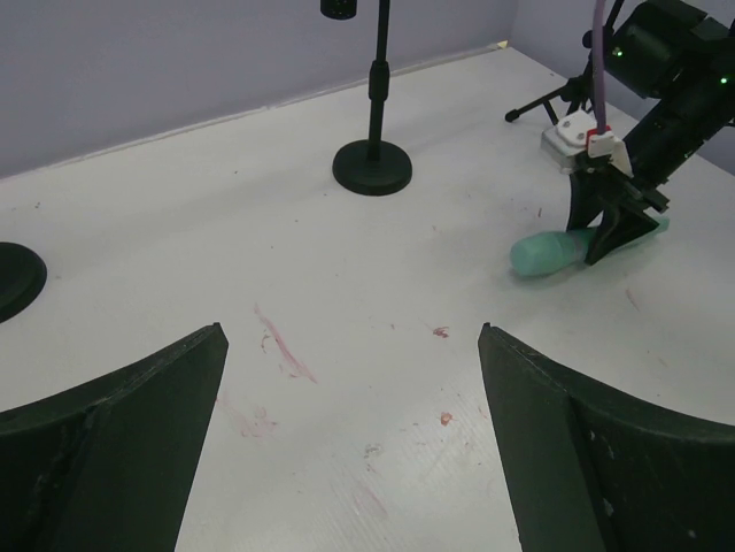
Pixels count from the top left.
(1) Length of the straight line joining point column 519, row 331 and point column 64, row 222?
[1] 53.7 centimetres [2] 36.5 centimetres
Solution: 1
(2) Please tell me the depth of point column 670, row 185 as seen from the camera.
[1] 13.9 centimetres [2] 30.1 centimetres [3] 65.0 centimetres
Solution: 3
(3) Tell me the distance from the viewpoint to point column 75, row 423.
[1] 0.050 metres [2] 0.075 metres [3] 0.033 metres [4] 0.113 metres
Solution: 2
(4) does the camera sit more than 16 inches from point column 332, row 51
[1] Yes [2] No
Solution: 1
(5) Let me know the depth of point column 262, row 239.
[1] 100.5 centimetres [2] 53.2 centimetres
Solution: 2
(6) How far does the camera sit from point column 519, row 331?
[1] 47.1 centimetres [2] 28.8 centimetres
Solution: 1
